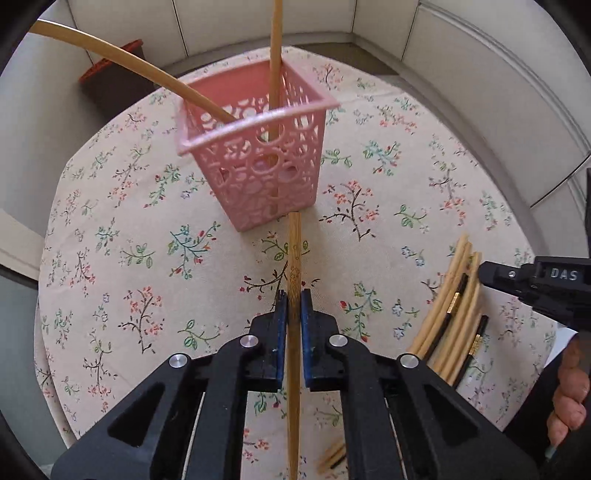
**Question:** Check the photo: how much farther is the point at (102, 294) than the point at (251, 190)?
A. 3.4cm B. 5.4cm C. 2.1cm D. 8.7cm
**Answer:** C

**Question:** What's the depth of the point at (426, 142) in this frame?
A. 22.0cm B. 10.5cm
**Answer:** A

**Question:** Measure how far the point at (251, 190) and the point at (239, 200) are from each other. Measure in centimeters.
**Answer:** 1.1cm

